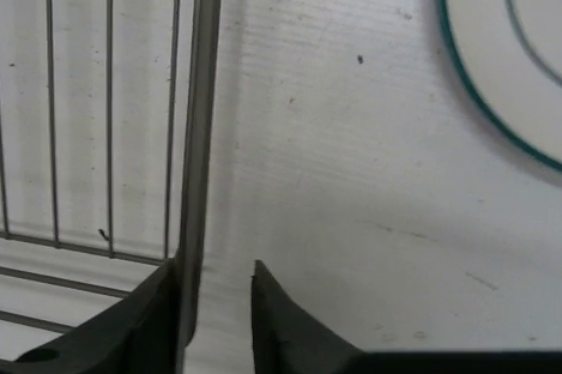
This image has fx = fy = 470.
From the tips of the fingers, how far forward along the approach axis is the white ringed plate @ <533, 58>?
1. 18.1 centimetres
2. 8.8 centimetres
2.
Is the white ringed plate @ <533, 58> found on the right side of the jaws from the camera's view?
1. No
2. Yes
2.
